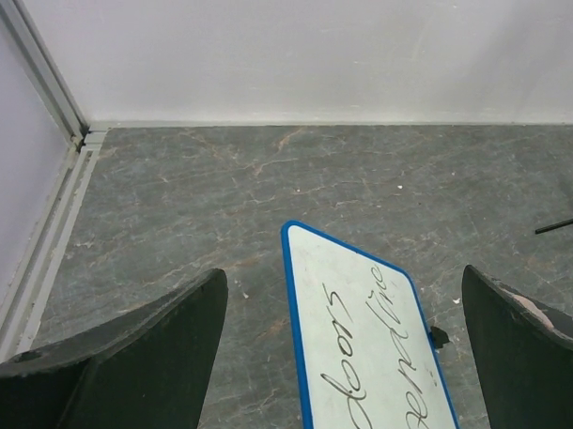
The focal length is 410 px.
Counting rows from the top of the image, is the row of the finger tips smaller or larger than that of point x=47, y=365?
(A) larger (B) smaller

(B) smaller

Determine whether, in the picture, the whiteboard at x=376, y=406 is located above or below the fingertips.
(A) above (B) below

(B) below

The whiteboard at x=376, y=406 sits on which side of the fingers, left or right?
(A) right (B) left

(A) right

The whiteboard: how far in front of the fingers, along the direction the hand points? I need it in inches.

0.7 inches

